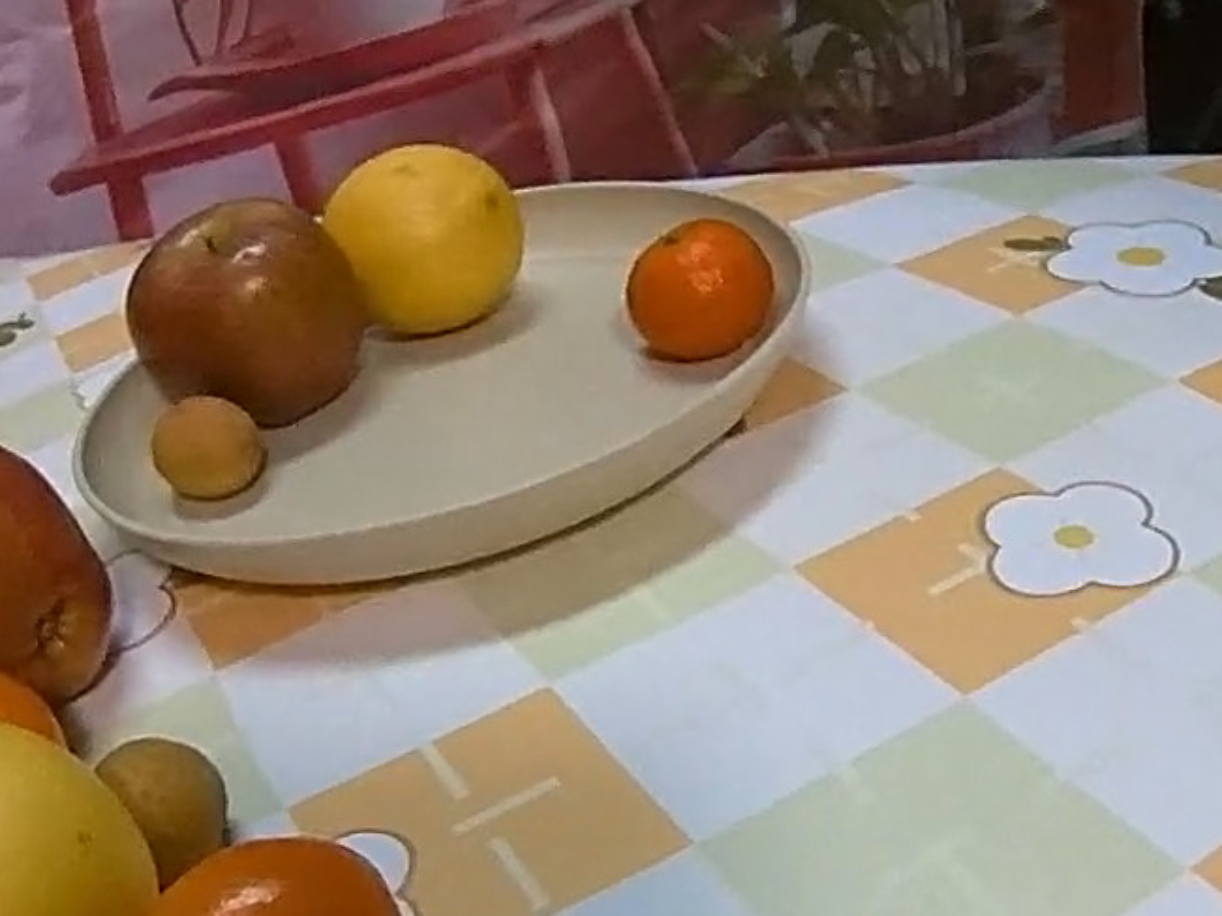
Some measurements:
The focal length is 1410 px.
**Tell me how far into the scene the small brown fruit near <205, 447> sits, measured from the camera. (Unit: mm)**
345 millimeters

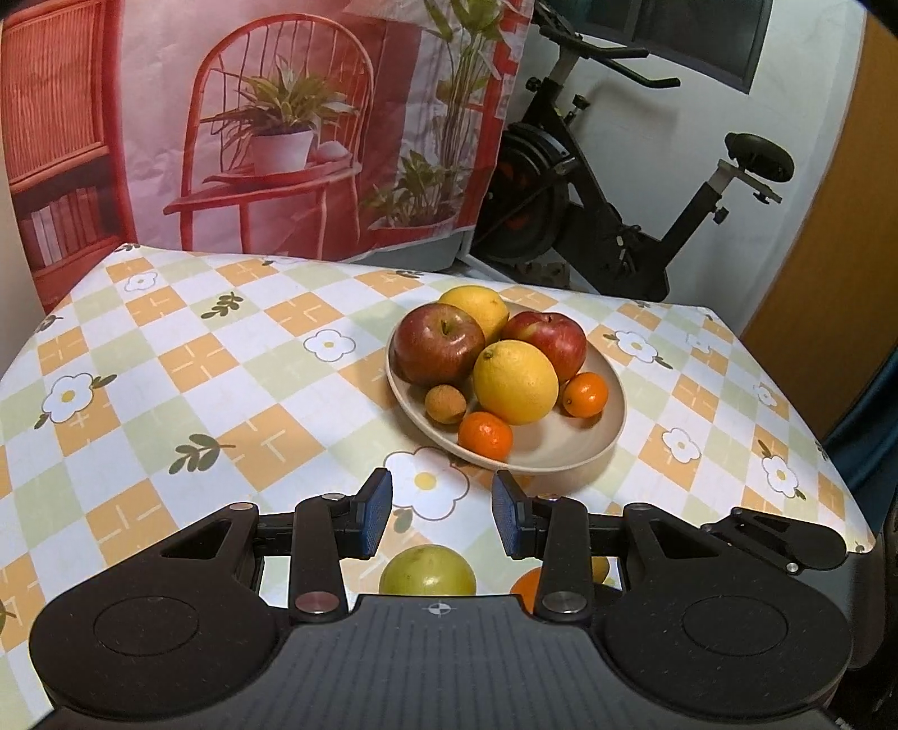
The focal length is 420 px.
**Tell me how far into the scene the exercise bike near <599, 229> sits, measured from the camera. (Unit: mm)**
1145 millimeters

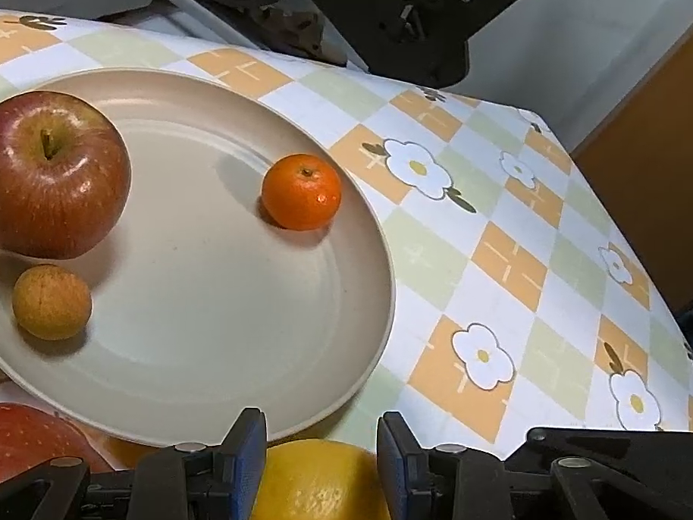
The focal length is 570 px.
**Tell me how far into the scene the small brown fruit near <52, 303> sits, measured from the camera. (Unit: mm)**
178 millimeters

